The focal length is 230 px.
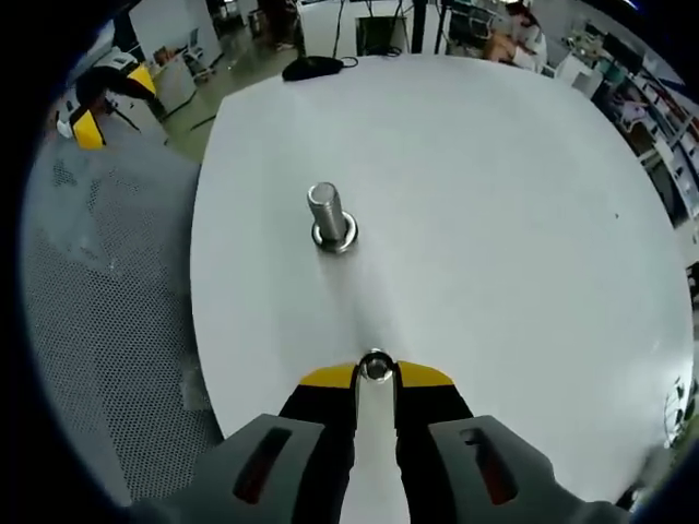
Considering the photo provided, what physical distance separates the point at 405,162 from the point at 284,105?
0.737ft

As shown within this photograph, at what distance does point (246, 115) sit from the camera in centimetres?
28.4

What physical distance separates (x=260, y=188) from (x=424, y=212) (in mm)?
174

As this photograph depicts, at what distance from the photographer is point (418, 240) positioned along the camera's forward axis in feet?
0.651

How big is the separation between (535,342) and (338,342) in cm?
18.1

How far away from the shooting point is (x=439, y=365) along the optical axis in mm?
162

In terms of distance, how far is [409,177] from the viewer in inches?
8.78

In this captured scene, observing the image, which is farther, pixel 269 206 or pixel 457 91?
pixel 457 91

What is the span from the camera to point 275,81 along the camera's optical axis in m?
0.324

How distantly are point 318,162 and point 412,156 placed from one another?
10.4cm

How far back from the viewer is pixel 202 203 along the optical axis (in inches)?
8.84

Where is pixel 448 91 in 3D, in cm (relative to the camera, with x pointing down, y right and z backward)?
(-29.0, 14.1, -29.3)

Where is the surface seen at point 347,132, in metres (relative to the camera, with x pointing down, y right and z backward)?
(-0.158, -0.021, -0.250)

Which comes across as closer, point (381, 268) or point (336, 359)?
point (336, 359)

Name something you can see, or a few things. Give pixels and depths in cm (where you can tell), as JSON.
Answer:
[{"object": "threaded stud", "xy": [327, 214], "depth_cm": 14.5}, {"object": "washer", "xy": [375, 367]}, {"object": "white desk", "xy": [492, 197], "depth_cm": 21.5}]

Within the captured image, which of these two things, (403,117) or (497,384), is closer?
(497,384)

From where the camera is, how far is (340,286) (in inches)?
7.33

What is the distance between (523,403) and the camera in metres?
0.144
